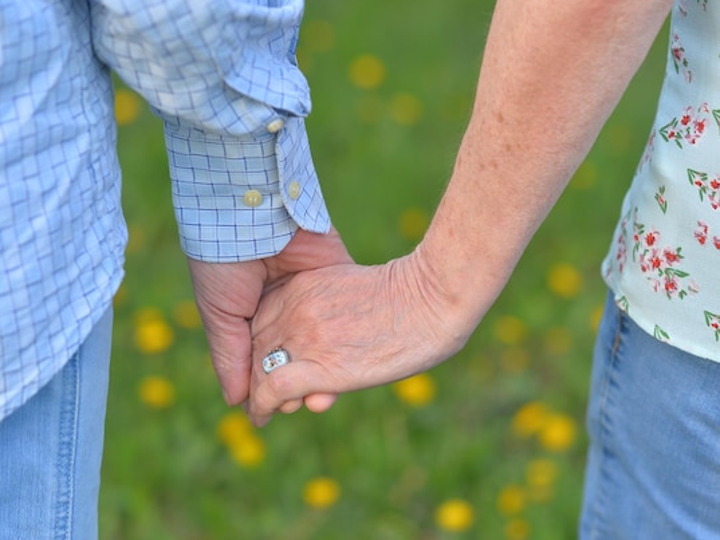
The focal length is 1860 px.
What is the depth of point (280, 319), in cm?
123.7
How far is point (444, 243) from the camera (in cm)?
116.3
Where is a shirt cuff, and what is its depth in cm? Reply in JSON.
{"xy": [243, 189], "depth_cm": 117.1}
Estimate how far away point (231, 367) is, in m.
1.256
